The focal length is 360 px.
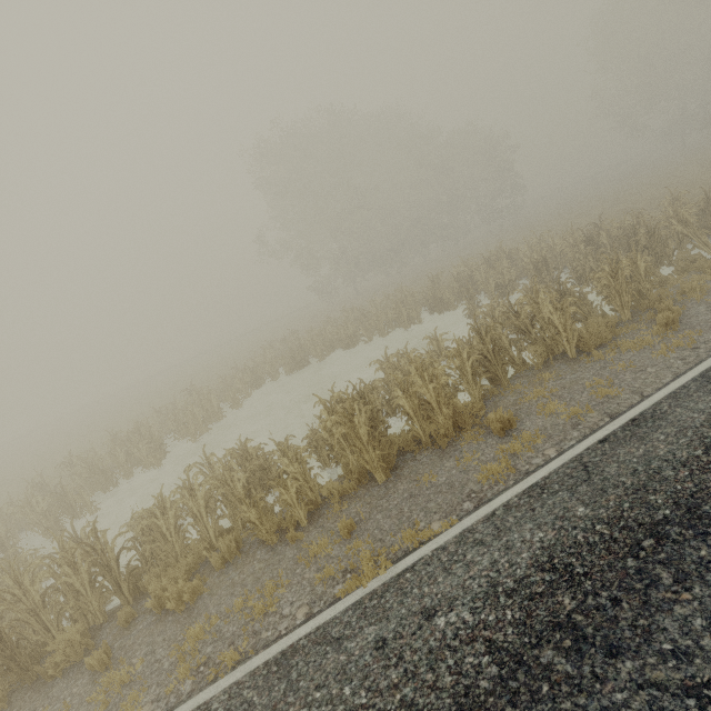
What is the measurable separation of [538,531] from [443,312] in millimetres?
14939

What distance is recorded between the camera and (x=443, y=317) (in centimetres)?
1880

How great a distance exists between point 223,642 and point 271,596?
0.85 meters

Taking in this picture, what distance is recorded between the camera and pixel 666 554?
3697mm

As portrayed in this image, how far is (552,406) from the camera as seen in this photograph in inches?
275

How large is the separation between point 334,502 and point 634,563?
4.92m

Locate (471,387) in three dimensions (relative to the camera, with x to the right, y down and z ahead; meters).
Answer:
(2.68, 0.73, 8.20)

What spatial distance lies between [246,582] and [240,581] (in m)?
0.15

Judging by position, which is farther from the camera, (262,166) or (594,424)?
(262,166)

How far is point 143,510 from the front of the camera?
7863mm

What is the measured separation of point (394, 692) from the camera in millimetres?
3588

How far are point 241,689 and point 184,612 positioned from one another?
2.45 metres

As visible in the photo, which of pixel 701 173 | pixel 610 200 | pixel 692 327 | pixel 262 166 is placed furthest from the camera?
pixel 262 166

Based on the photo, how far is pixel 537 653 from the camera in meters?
3.38

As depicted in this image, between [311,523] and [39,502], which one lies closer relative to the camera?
[311,523]

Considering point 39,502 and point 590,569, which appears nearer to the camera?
point 590,569

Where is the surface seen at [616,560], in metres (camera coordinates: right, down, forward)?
(2.83, 2.22, 3.86)

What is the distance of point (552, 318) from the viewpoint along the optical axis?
8547mm

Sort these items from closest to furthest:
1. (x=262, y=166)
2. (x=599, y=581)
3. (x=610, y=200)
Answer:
(x=599, y=581)
(x=610, y=200)
(x=262, y=166)

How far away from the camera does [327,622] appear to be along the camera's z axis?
4688 millimetres
